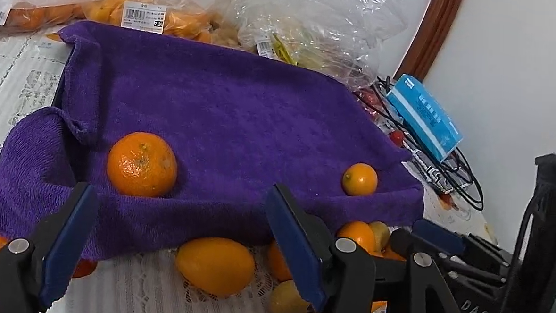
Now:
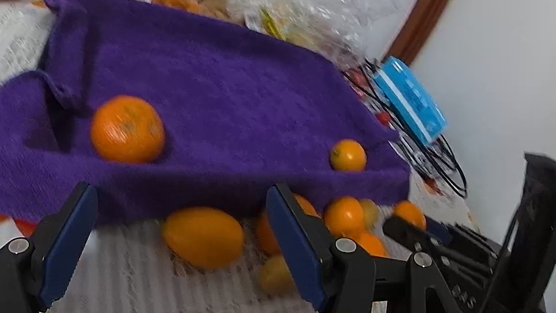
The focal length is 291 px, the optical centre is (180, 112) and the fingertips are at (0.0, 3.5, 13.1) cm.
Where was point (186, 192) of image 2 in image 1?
[199, 223]
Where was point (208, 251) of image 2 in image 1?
[219, 278]
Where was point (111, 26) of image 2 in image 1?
[124, 59]
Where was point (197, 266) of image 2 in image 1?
[210, 292]
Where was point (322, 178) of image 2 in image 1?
[335, 203]
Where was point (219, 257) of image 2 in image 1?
[230, 283]
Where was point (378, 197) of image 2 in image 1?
[391, 218]
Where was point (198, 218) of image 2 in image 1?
[210, 247]
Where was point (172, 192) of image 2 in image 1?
[185, 224]
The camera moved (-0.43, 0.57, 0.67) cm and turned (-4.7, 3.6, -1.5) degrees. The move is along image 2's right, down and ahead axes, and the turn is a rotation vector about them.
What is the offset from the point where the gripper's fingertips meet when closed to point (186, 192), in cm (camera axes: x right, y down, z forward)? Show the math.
In image 1: (199, 223)
Lens distortion: small
With the camera's turn undone = (199, 223) rotated by (4.7, -3.6, 1.5) degrees = (178, 196)
Disparity in x = 178 - 186 = -8 px, too small to triangulate
Depth by eye ≈ 14.4 cm
Right of the camera = (x - centre x) * depth / focal length = (186 - 180) * 14.4 / 291 = 0.3 cm
Down from the camera = (y - centre y) * depth / focal length = (192 - 112) * 14.4 / 291 = 4.0 cm
Offset = (right, down, depth) - fingertips = (0.3, 4.0, 14.4) - (0.0, 3.5, 13.1) = (0.3, 0.5, 1.3) cm
Between the fingers? maybe
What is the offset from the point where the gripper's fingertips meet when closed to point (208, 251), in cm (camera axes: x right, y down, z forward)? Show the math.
In image 1: (219, 278)
Lens distortion: too large to triangulate
Depth by eye ≈ 13.0 cm
Right of the camera ≈ 1.4 cm
Down from the camera ≈ 6.8 cm
Offset = (right, down, depth) - fingertips = (1.4, 6.8, 13.0) - (0.0, 3.5, 13.1) = (1.4, 3.3, -0.1) cm
Between the fingers? no
